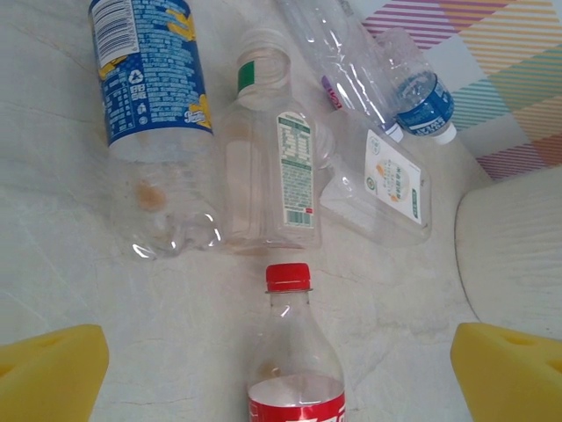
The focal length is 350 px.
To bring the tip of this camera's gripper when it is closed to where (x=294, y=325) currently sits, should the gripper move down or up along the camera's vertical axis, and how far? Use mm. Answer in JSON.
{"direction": "down", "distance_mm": 38}

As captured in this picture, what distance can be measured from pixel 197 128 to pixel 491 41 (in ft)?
1.40

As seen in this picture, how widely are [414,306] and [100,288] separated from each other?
331mm

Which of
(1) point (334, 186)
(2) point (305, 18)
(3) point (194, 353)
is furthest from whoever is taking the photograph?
(2) point (305, 18)

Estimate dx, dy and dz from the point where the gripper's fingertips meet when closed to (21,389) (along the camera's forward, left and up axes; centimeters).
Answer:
(-2.9, 4.8, 0.2)

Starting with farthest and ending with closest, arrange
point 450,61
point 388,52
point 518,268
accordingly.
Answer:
point 450,61
point 518,268
point 388,52

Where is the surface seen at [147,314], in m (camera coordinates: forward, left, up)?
(0.202, 0.076, -0.060)

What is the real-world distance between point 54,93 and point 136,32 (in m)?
0.06

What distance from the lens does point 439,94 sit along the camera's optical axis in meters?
0.39

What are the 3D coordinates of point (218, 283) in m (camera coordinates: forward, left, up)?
(0.236, 0.039, -0.049)

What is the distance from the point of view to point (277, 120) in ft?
0.72

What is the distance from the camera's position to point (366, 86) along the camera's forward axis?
33.0 centimetres

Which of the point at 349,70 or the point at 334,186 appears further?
the point at 349,70

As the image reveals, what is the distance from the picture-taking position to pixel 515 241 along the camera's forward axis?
42.3 centimetres

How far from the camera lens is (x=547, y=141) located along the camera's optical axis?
0.55 meters

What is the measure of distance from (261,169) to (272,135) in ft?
0.07

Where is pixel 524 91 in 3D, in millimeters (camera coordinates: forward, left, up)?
(477, -348, 168)

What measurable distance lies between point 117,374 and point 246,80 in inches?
7.89

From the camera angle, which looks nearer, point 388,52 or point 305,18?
point 305,18

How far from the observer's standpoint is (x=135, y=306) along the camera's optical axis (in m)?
0.20

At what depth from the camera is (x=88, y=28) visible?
0.21m

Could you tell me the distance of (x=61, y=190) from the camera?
0.607ft

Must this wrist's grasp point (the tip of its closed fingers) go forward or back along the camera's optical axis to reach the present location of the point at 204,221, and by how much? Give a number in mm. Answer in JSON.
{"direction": "forward", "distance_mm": 81}

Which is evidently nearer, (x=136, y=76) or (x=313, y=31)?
(x=136, y=76)

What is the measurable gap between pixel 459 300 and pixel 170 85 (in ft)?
1.51

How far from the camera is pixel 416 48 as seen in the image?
0.40m

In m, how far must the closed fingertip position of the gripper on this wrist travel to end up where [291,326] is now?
0.14
